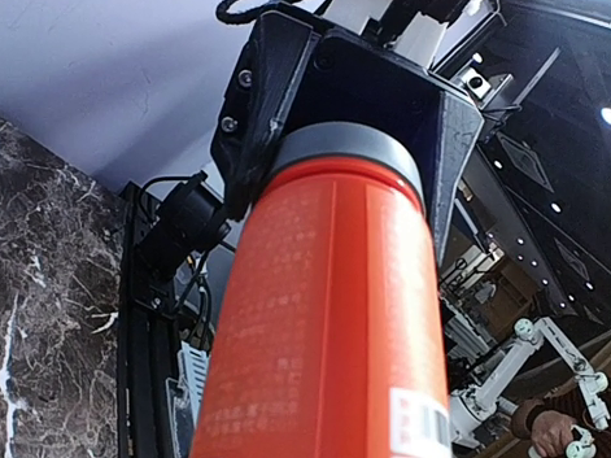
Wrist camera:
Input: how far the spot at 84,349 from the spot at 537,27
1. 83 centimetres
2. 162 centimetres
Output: 1
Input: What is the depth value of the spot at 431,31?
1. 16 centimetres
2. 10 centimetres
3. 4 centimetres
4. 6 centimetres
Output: 1
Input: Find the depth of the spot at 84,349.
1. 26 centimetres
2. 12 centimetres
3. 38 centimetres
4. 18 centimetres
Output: 3
